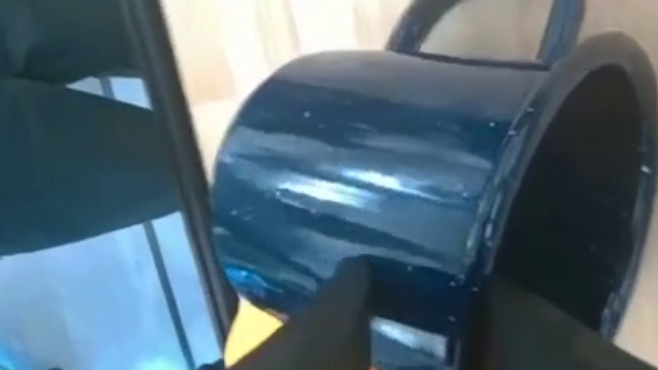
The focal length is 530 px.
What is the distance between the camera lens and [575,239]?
5.64 inches

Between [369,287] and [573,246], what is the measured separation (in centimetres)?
7.6

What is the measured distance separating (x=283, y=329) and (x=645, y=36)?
12.4cm

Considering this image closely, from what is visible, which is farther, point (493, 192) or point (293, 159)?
point (293, 159)

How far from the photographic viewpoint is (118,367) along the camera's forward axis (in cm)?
240.9

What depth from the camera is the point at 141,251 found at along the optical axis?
6.514 feet

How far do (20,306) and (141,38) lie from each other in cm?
323.6

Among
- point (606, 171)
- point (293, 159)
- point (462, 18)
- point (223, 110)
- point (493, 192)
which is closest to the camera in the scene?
point (493, 192)

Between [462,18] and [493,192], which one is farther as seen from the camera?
[462,18]

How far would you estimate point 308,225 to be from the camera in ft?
0.346

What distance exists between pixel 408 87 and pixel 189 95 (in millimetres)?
181

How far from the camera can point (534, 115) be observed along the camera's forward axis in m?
0.089

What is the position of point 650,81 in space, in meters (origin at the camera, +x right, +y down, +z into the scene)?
(0.080, -0.026, 0.129)

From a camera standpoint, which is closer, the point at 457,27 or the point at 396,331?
the point at 396,331

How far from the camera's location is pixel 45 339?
9.515 ft

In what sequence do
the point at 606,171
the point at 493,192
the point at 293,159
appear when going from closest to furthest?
the point at 493,192 < the point at 293,159 < the point at 606,171

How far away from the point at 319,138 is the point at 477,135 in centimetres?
3.2

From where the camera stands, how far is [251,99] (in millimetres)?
124

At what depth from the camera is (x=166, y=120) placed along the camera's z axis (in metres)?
0.272

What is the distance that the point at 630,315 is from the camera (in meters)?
0.158

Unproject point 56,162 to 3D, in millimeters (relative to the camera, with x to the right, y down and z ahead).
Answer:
(-361, -29, 739)

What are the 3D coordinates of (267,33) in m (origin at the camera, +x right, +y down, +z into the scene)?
(-0.024, -0.061, 0.222)

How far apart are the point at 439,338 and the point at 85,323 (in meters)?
2.722
